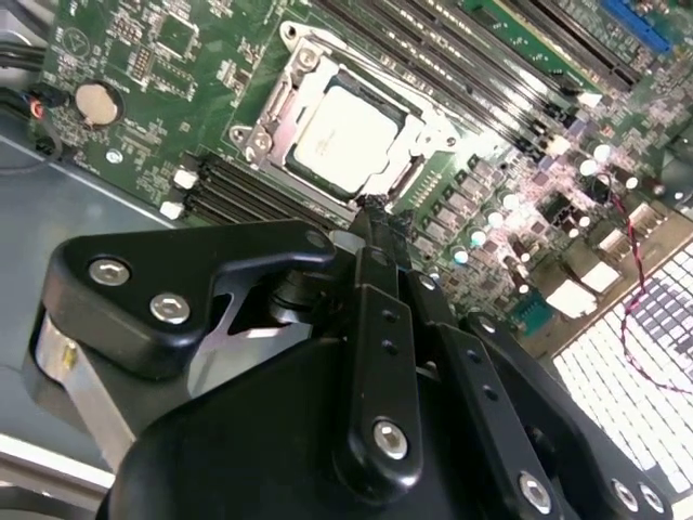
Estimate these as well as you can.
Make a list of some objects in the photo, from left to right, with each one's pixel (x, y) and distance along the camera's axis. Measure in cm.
1. red wire: [37, 109], 19.9 cm
2. green motherboard: [498, 124], 21.4 cm
3. green RAM module: [541, 55], 17.9 cm
4. red wire: [635, 301], 21.5 cm

